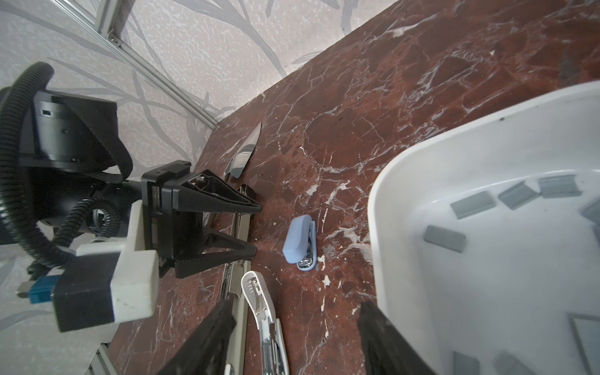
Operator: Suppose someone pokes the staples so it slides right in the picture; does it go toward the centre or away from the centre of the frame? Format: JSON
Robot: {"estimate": "away from the centre"}
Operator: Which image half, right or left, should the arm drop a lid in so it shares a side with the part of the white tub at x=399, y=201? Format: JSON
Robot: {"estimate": "right"}
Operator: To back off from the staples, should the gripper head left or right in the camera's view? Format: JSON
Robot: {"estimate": "left"}
